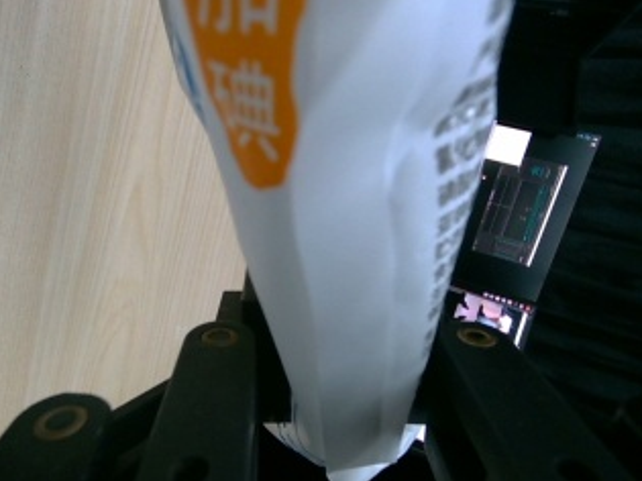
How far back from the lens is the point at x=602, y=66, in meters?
The z-distance from the camera to the point at x=602, y=66 is 2.145m.

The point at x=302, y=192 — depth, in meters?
Along the camera's viewing axis, the point at x=302, y=192 is 0.049m out.

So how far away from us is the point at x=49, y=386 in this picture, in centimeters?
In camera coordinates, the point at x=49, y=386 has a depth of 21.8cm.

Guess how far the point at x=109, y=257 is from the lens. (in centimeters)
The point at x=109, y=257 is at a depth of 23.4cm.

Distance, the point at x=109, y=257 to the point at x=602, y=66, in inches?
The vector from the point at x=109, y=257 to the point at x=602, y=66 has a length of 98.8in.

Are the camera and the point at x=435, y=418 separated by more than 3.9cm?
Yes

